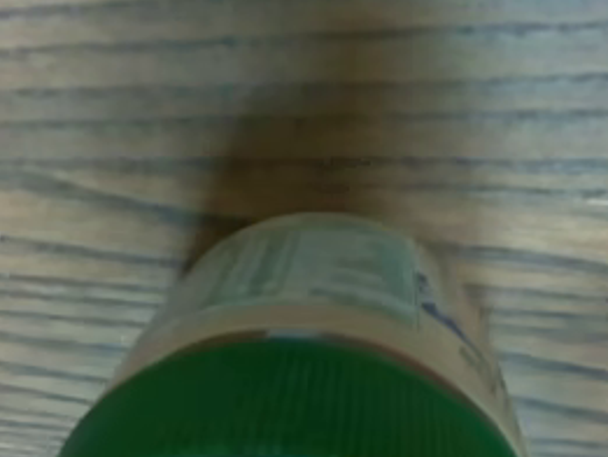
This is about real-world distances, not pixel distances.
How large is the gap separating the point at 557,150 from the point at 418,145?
2.6cm

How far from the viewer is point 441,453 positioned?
76 mm

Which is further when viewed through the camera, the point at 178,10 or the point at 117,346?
the point at 117,346

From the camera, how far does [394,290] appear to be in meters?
0.11

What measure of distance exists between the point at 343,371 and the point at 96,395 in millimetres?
98

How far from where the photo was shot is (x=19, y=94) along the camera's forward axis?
0.15m

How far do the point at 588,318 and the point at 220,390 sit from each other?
9.5 cm

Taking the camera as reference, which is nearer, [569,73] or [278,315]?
[278,315]

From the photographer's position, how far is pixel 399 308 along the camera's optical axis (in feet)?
0.34

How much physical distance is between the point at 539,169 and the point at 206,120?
6.3 cm

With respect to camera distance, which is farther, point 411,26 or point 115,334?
point 115,334

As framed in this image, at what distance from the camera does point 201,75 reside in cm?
14.3

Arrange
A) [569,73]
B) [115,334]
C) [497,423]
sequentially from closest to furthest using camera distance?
[497,423]
[569,73]
[115,334]

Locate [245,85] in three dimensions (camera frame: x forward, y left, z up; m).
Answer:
(0.143, 0.011, 0.027)

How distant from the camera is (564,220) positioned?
0.14 metres

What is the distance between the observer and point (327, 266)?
112 mm

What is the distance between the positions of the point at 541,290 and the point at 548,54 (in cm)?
4.5

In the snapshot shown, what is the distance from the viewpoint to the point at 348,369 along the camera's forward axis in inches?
3.30

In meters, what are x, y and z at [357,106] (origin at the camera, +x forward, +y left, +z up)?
(0.142, -0.010, 0.023)

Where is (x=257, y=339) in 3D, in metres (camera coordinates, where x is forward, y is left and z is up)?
(0.089, 0.006, -0.013)

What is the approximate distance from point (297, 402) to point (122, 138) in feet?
0.28

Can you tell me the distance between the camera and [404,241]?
0.14 m

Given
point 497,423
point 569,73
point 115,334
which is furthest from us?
point 115,334
